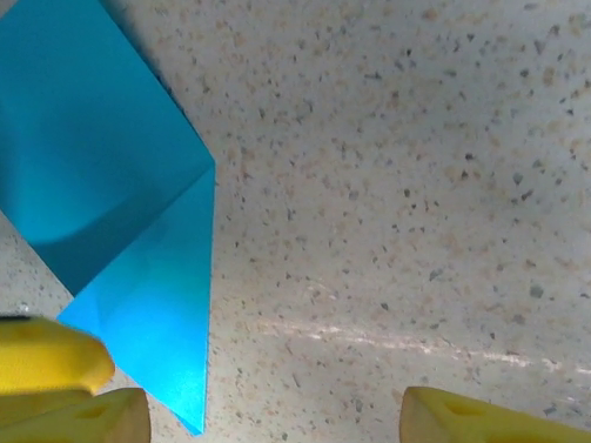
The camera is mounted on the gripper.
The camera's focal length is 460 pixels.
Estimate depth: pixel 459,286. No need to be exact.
Approx. 148 millimeters.

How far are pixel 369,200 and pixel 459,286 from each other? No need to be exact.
Approx. 40 millimeters.

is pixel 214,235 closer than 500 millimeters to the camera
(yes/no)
Yes.

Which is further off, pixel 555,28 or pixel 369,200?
Pixel 369,200.

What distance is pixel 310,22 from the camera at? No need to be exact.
Approx. 152 millimeters.

